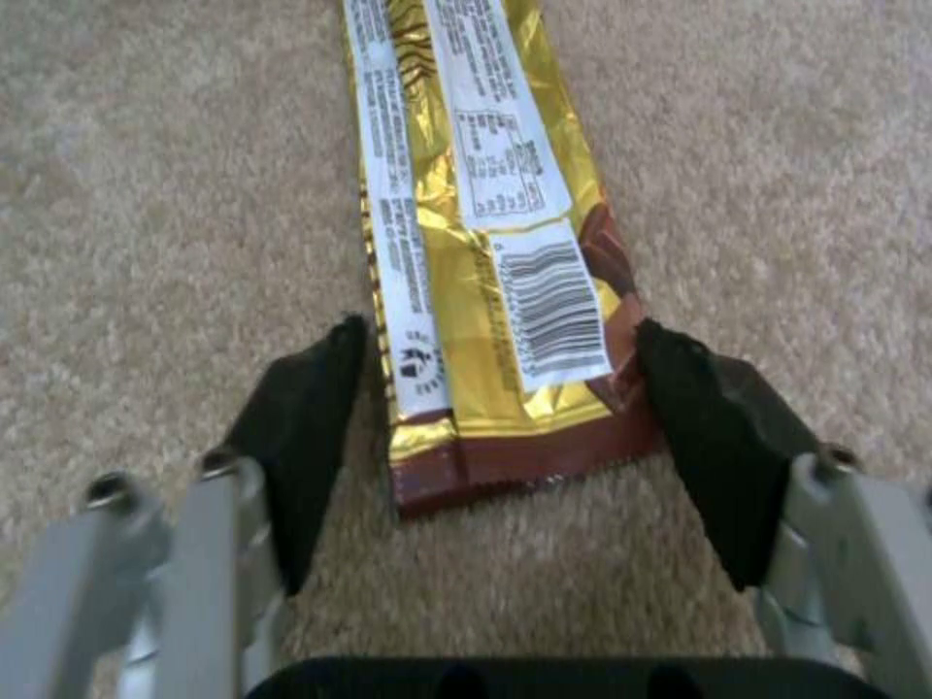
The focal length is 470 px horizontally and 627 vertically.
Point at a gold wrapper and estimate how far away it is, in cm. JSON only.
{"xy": [484, 242], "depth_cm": 13.4}
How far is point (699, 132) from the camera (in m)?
0.17
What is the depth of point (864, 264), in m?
0.15
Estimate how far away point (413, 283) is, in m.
0.13
